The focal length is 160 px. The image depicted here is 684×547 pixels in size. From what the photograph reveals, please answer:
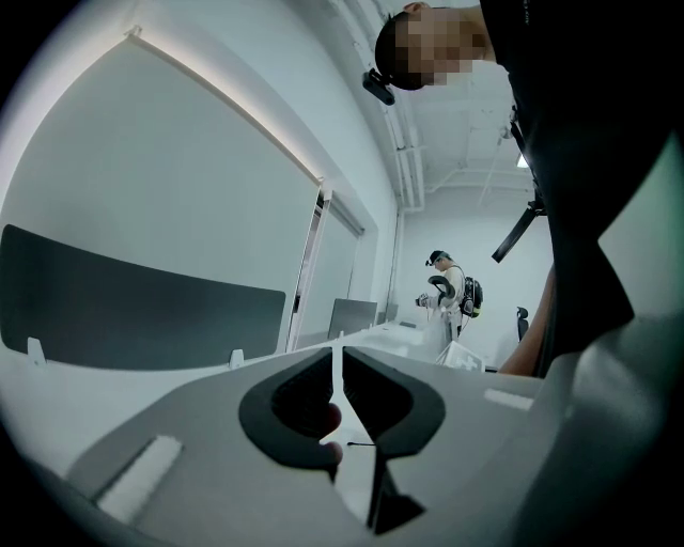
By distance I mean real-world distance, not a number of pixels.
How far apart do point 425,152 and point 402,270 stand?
202.9 cm

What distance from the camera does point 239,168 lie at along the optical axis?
1.708 ft

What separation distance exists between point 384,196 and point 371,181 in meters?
0.532

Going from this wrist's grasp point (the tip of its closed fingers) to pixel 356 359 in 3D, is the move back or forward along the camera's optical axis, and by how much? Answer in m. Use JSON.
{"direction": "back", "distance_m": 0.022}

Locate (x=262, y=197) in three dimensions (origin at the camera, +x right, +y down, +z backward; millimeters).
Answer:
(-340, -332, -641)

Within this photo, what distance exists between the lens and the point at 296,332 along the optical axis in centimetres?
98.2

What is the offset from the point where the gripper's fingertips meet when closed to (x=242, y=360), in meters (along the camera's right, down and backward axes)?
(-0.306, 0.219, -0.306)

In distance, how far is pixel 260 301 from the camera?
47.4 centimetres

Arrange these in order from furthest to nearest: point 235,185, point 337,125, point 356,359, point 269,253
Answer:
point 337,125, point 269,253, point 235,185, point 356,359

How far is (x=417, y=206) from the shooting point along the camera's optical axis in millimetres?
2713

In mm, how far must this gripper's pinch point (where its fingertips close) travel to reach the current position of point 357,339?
982

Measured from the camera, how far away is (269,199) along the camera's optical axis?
0.678 meters

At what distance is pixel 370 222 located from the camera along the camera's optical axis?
155.6 centimetres

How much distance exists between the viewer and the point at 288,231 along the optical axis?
802mm

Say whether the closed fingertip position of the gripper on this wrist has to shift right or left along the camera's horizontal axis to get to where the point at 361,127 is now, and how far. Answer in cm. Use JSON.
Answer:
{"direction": "right", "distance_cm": 19.7}

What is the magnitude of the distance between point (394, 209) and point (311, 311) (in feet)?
7.561

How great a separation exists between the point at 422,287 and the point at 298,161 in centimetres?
252.2

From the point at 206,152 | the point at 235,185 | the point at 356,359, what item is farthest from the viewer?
the point at 235,185

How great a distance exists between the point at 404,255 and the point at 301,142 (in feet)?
8.135

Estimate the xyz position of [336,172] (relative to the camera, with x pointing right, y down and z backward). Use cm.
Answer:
(-2.0, -62.3, -91.9)

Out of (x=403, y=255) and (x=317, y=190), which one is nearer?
(x=317, y=190)

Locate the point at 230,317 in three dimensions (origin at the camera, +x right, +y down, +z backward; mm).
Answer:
(-302, 128, -392)

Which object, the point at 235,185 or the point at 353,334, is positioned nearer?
the point at 235,185

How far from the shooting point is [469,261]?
2258mm

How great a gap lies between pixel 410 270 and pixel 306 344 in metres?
2.226

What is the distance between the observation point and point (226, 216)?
1.681ft

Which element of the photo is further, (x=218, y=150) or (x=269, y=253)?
(x=269, y=253)
